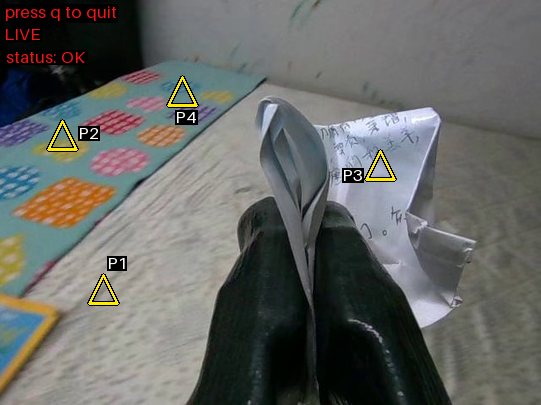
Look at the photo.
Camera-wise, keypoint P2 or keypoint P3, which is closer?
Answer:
Keypoint P3
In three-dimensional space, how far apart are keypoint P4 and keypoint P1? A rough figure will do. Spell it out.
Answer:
Seven hundred eighty-eight millimetres
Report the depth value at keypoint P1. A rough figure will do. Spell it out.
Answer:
Five hundred twelve millimetres
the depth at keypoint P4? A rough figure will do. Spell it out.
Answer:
One thousand one hundred twenty-five millimetres
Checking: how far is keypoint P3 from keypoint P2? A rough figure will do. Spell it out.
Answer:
Nine hundred twenty-nine millimetres
